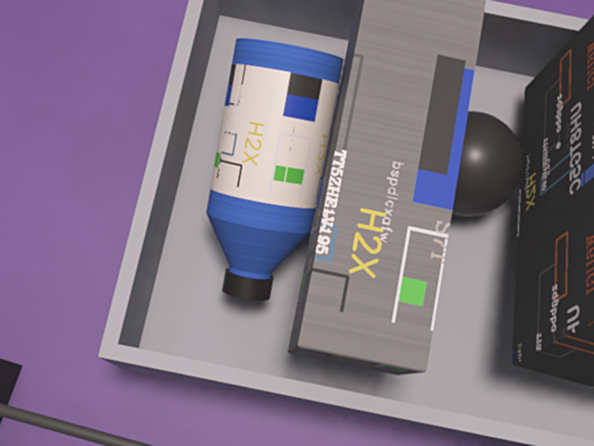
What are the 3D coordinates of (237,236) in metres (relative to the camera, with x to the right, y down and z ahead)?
(-0.035, 0.008, 0.492)

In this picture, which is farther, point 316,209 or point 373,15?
point 316,209

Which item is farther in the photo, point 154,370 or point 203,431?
point 203,431

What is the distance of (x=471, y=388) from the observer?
540 millimetres

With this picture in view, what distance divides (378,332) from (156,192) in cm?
15.5

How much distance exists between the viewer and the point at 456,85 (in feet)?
1.51

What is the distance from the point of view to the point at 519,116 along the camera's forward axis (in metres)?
0.59

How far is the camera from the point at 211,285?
0.55 m

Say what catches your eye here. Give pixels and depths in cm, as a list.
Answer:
- box (389, 186): 44.5 cm

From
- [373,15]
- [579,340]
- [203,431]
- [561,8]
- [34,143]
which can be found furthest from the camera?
[561,8]

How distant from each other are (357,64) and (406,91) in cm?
3.0

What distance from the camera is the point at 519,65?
58.3 cm

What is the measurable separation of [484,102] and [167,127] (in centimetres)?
22.6

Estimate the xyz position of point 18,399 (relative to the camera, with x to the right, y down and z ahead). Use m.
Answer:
(-0.174, 0.110, 0.531)

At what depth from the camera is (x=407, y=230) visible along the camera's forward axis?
0.44 m

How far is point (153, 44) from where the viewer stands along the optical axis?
1.950 ft

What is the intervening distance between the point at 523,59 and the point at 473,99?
42mm

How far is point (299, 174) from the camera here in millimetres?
487
